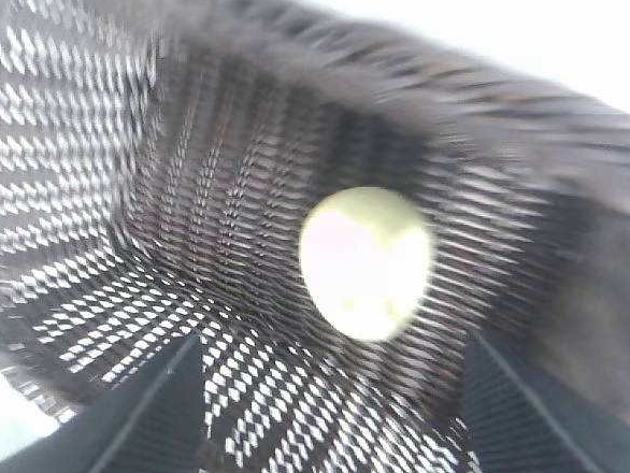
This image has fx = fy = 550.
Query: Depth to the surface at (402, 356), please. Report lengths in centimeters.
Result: Roughly 25.1 centimetres.
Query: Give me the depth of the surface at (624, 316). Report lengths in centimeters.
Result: 21.5 centimetres or so.
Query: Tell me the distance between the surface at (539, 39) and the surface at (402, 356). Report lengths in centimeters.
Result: Best guess: 14.3 centimetres.
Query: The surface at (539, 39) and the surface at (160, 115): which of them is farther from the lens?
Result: The surface at (160, 115) sits farther back.
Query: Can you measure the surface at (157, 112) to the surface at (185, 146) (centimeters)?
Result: About 2.3 centimetres, straight-line.
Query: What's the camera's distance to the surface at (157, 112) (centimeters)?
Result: About 27.2 centimetres from the camera.
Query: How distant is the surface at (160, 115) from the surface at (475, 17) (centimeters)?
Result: 15.1 centimetres
